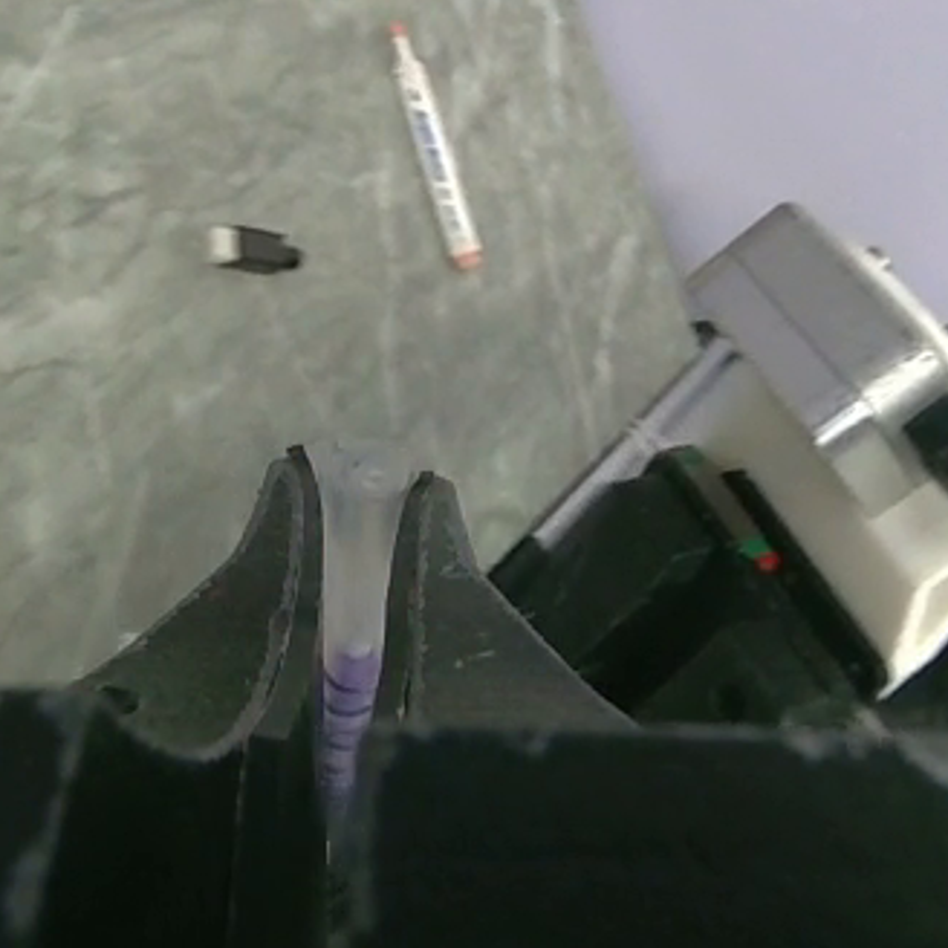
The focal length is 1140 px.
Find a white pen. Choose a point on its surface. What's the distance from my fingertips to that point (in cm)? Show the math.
Where the fingertips would meet: pixel (381, 497), depth ≈ 14.9 cm
White pen: pixel (414, 88), depth ≈ 50.0 cm
Ahead = object depth - fingertip depth = 50.0 - 14.9 = 35.1 cm
Right of the fingertips ≈ 0.1 cm
Down from the fingertips ≈ -13.9 cm
Straight-line distance = √(ahead² + right² + down²) = √(35.1² + 0.1² + (-13.9)²) = 37.8 cm
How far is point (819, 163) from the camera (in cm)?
65.6
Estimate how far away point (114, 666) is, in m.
0.09
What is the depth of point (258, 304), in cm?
41.6
